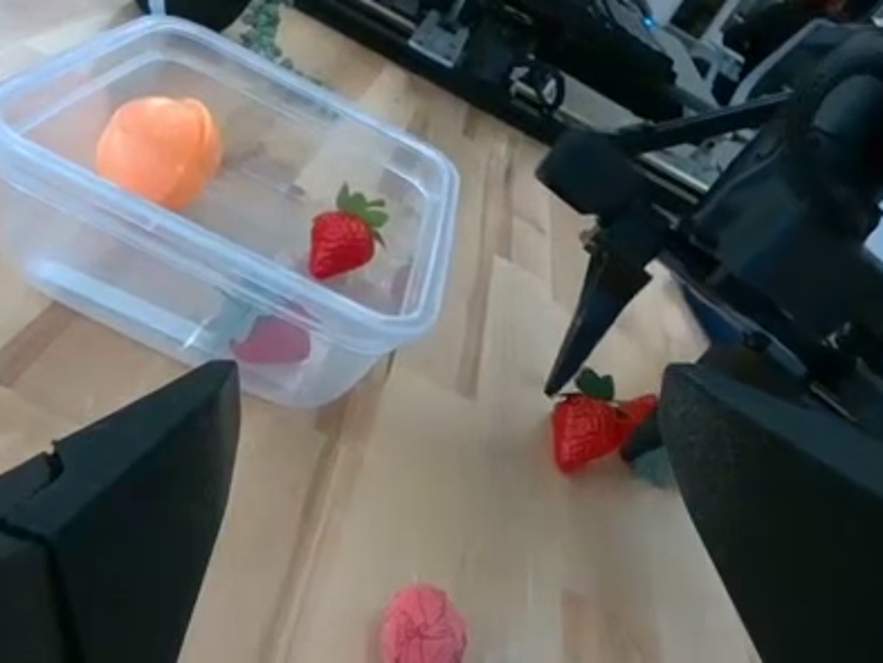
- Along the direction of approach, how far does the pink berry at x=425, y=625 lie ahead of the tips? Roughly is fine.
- 73 mm.
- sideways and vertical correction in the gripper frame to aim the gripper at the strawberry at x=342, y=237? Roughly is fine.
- Left 32 mm and down 46 mm.
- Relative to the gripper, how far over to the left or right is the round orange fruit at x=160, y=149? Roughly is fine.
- Left 109 mm.
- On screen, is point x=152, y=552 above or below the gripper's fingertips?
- Below.
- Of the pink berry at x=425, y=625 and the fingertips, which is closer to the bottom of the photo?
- The pink berry at x=425, y=625.
